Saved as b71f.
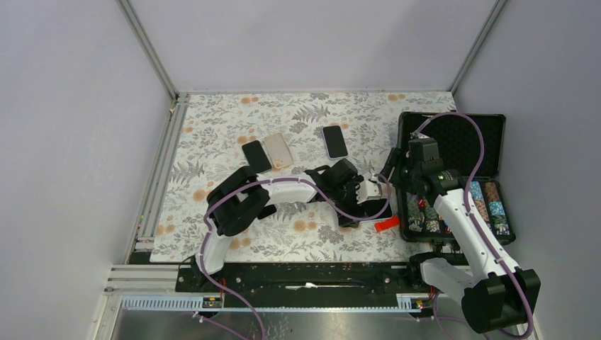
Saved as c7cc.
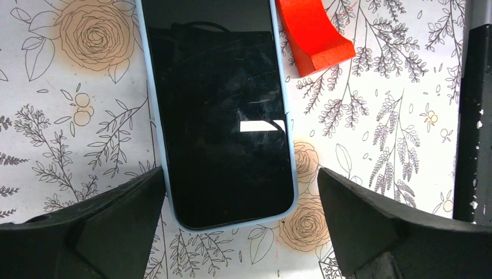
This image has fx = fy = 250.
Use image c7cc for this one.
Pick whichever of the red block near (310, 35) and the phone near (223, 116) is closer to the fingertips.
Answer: the phone
